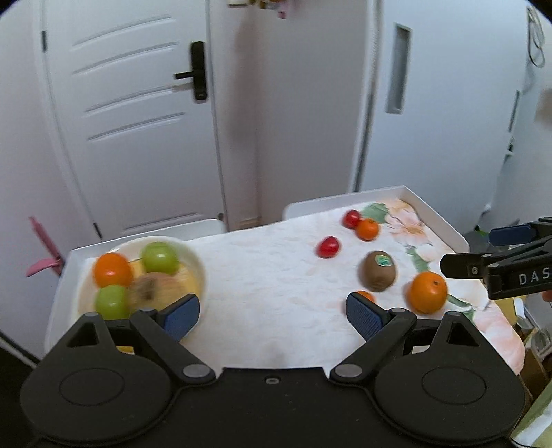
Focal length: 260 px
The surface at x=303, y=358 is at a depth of 26.6 centimetres.
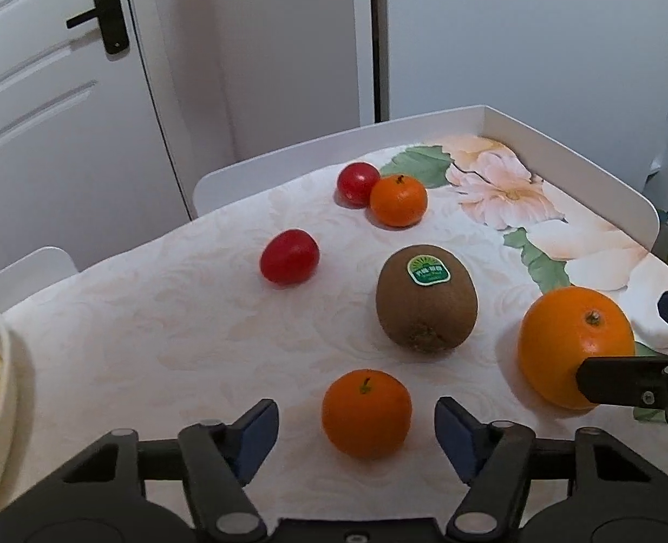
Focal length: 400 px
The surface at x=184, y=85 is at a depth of 97.1 centimetres.
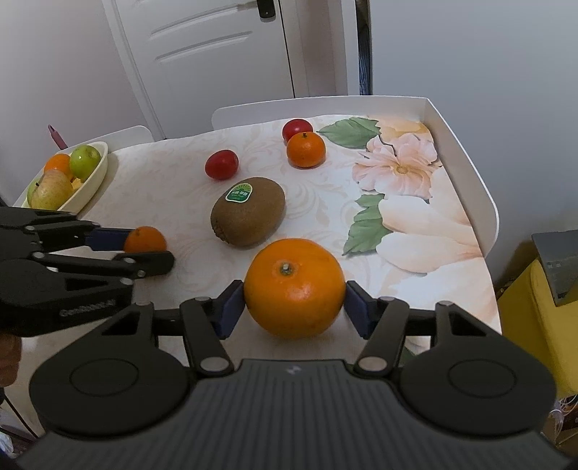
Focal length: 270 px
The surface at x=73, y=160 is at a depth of 29.4 centimetres.
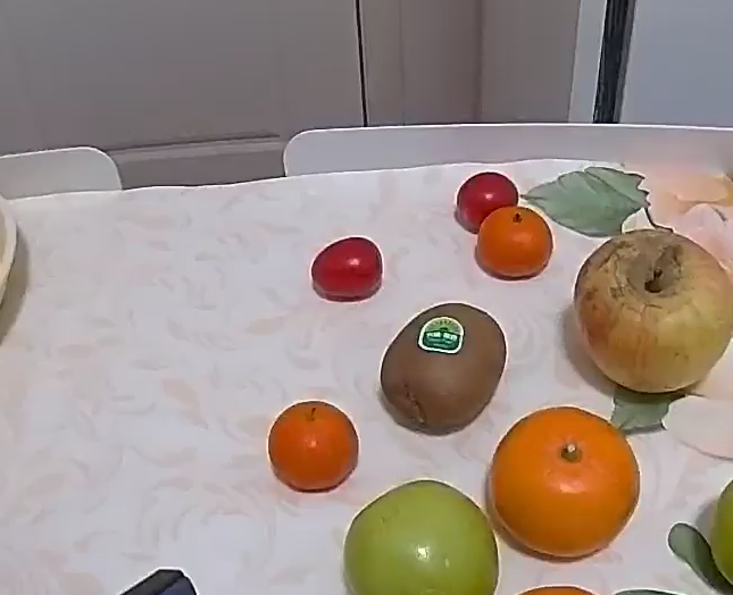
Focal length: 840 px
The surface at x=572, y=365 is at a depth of 39.2 centimetres.
